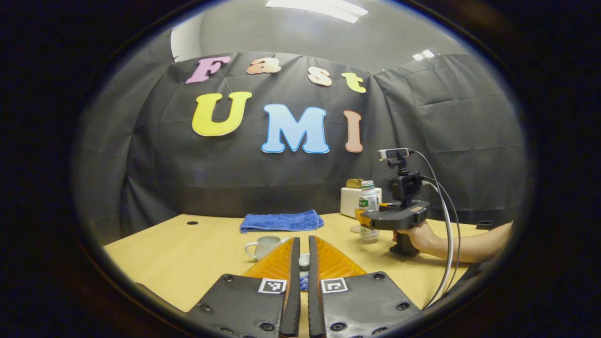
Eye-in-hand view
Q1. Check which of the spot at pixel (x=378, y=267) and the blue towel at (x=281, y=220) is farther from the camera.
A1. The blue towel at (x=281, y=220) sits farther back.

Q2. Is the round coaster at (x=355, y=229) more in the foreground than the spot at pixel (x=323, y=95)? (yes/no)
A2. Yes

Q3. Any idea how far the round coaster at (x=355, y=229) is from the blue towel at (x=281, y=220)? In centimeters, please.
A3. That's roughly 31.5 cm.

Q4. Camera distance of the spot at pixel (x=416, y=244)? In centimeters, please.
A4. Approximately 21.2 cm.

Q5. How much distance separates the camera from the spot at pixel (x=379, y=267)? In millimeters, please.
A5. 258 mm or so.

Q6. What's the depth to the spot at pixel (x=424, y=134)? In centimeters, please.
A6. The spot at pixel (x=424, y=134) sits about 72.4 cm away.

